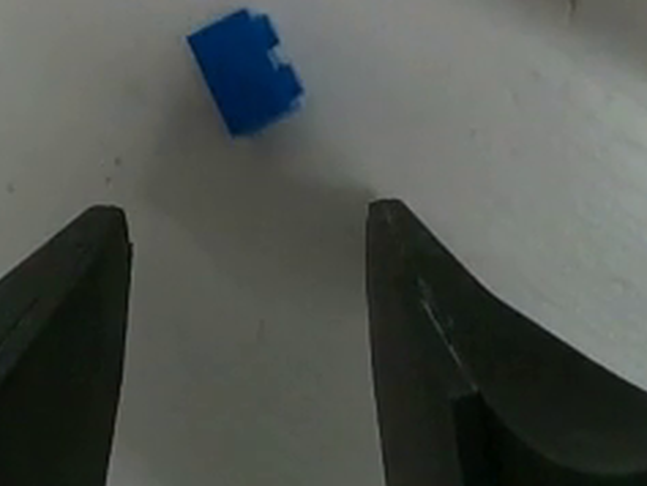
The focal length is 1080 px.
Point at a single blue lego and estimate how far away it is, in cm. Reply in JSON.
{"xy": [244, 69], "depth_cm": 15.2}
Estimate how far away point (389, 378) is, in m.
0.112
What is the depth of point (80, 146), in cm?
16.2
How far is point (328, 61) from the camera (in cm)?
15.6
